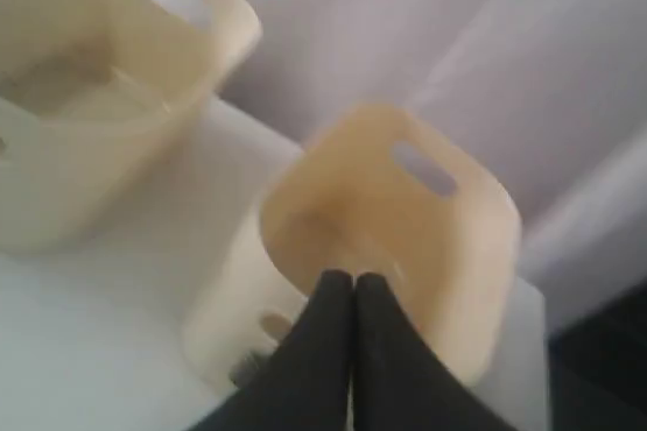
Question: How much approach distance remains between the fingertips and the square bin at column 473, row 252? [inches]
Answer: 12.9

Question: quick check: the square bin at column 473, row 252 left or right of the tool tip
Answer: right

